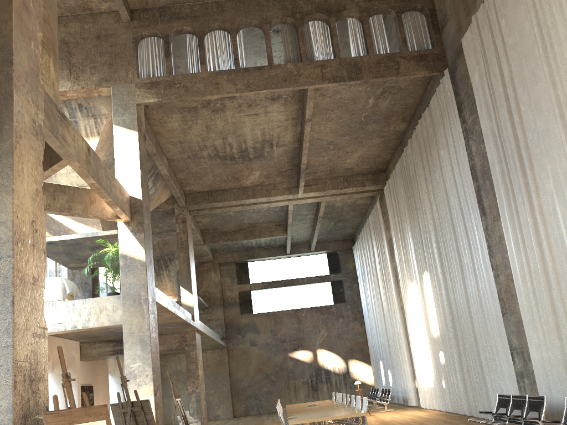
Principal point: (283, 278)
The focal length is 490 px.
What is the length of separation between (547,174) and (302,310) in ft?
66.5

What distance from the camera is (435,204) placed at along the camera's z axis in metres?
14.0

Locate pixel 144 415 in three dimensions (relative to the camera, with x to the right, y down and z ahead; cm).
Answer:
(-170, 168, 596)

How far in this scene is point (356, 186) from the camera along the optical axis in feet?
64.2

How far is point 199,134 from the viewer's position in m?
15.1

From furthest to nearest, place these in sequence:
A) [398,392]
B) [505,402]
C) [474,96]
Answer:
[398,392]
[474,96]
[505,402]

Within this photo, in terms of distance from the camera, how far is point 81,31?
12653 mm

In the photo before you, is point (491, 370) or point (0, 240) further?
point (491, 370)

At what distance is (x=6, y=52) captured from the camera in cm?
474

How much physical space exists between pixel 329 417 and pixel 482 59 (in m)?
8.10

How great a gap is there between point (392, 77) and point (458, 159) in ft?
8.86

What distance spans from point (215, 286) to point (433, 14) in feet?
61.2

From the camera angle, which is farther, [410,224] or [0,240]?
[410,224]

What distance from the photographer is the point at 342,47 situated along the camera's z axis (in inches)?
727

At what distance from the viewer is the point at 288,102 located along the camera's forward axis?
45.9ft

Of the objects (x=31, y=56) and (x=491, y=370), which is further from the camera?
(x=491, y=370)

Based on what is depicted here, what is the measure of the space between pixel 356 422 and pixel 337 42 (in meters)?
9.58

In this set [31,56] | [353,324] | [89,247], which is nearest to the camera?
[31,56]

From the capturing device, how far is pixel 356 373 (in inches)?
1075

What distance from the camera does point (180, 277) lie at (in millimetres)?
18743

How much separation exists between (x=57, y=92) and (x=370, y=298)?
18.7m

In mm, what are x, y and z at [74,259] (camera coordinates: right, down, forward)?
(-6675, -607, 15538)

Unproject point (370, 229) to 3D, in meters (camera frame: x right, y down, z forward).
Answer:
(4.10, -2.30, 22.90)
